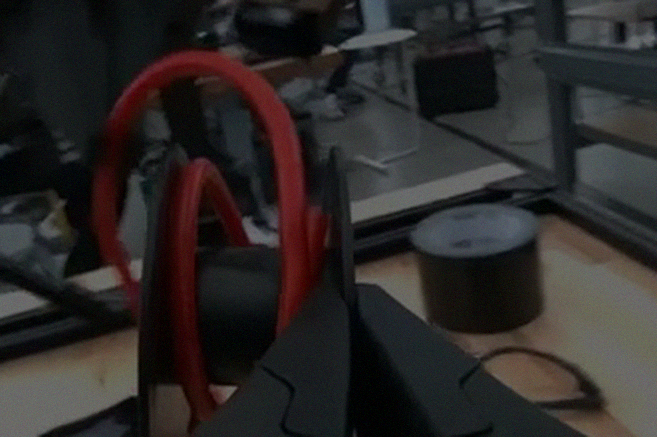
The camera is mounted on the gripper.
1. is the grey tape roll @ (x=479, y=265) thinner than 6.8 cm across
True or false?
False
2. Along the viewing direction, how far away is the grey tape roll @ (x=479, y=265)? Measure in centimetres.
Roughly 50.9 cm.
